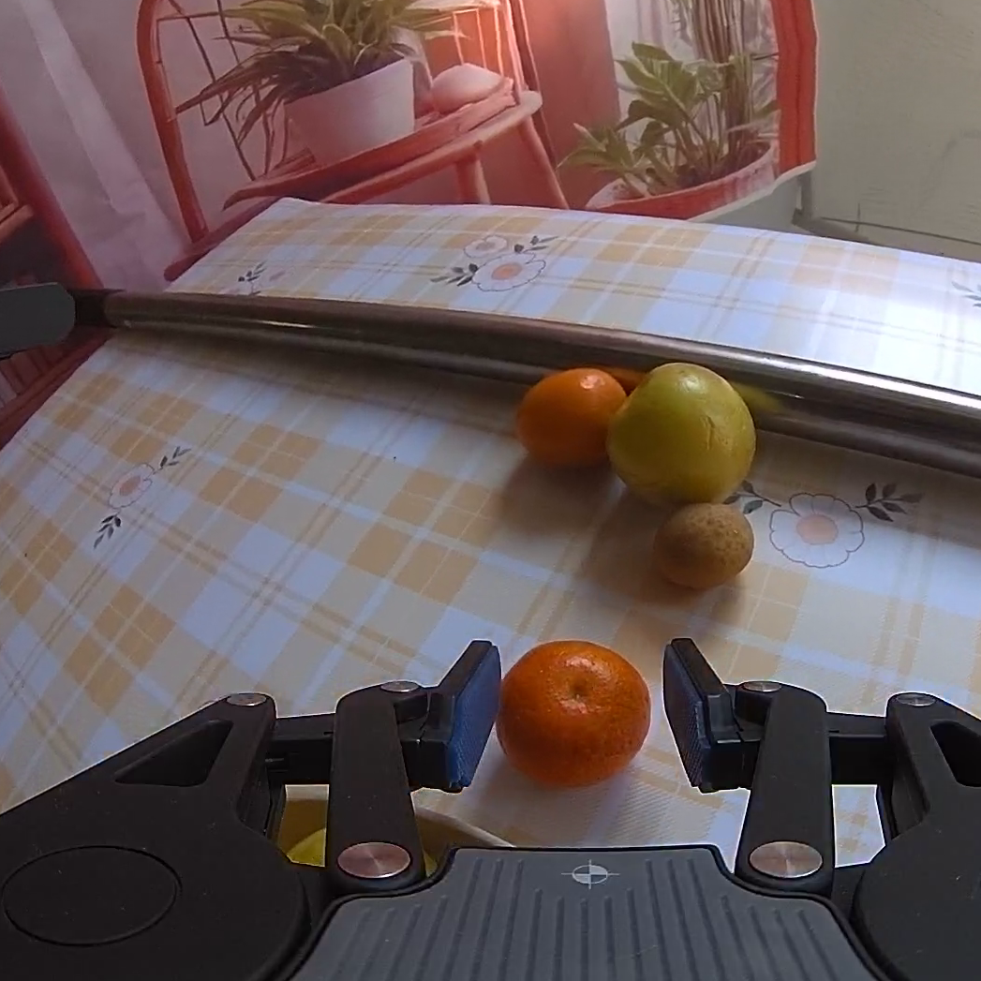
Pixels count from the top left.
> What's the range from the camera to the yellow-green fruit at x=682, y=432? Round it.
The yellow-green fruit at x=682, y=432 sits about 21 centimeters away.
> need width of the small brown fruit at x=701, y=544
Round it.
Around 3 centimeters across.
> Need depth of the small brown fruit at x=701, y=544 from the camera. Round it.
About 20 centimeters.
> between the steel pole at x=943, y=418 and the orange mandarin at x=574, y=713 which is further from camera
That's the steel pole.
